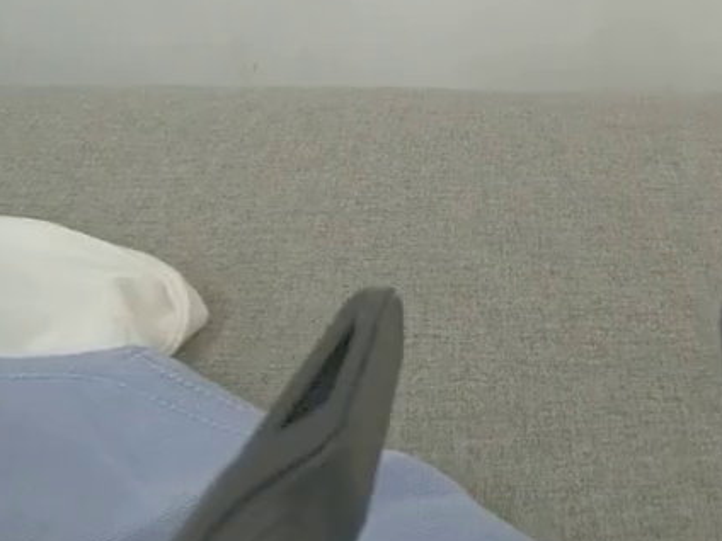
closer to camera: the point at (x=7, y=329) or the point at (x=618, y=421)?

point at (x=618, y=421)

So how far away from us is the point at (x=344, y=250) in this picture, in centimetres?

31.2

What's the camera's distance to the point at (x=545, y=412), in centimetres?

24.9

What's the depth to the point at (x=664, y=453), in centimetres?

23.6

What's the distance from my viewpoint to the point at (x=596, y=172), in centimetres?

34.5

